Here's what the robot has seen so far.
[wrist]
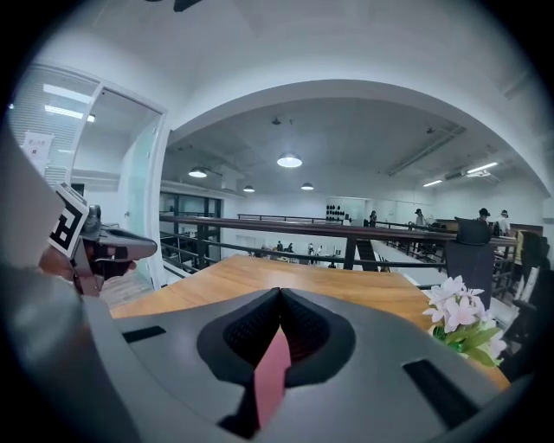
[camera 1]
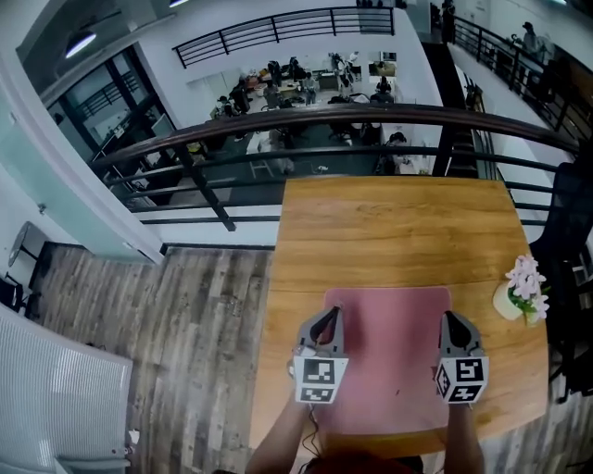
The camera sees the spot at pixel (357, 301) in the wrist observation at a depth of 0.4m.
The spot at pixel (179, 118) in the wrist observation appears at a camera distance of 1.2m.
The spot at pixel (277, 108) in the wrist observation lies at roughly 2.3m from the camera.
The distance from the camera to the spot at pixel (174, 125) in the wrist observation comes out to 1.3m.
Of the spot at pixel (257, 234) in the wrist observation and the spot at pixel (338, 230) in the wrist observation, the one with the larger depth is the spot at pixel (257, 234) in the wrist observation.
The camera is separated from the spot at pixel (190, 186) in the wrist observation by 4.6m.
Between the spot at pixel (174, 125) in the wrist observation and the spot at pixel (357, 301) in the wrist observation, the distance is 2.5m.
